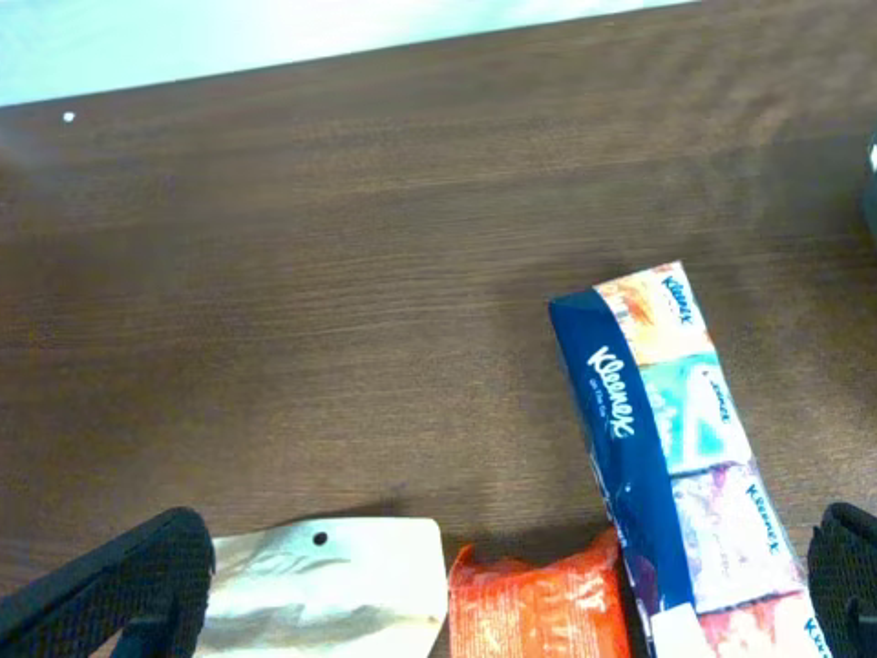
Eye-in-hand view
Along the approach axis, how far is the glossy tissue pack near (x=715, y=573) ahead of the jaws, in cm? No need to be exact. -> 10 centimetres
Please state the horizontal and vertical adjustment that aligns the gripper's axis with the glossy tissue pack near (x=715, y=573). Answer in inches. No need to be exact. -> Right 3 inches and down 5 inches
